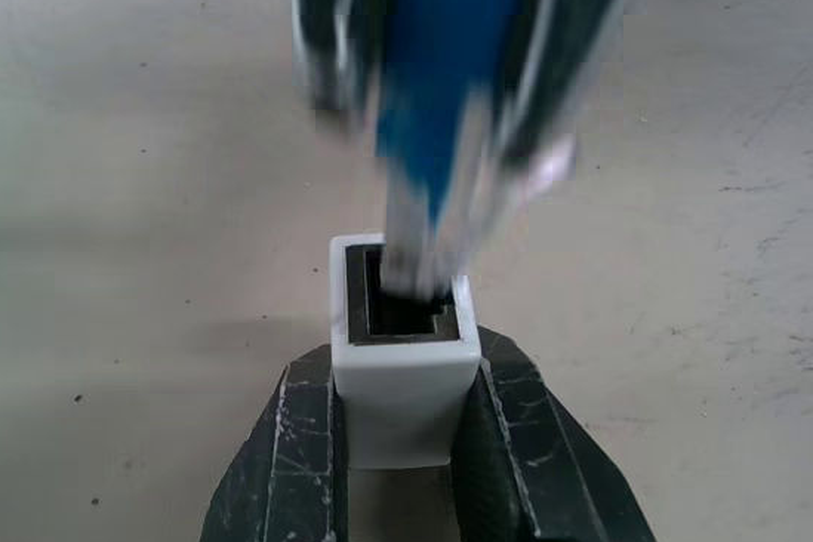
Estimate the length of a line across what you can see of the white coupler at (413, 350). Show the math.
Actual size ≈ 1.9 cm
Opposite edges: (332, 352), (480, 349)
Size in pixels = √((480 − 332)² + (352 − 349)²) = 148 px
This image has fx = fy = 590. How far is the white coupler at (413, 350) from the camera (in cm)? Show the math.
Distance = focal length × actual size ÷ size in pixels = 590 × 1.9 ÷ 148 = 7.6 cm
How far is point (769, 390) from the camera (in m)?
0.10
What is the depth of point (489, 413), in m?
0.07
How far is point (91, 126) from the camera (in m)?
0.14
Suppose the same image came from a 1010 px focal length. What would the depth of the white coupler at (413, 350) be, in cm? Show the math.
Distance = focal length × actual size ÷ size in pixels = 1010 × 1.9 ÷ 148 = 13.0 cm
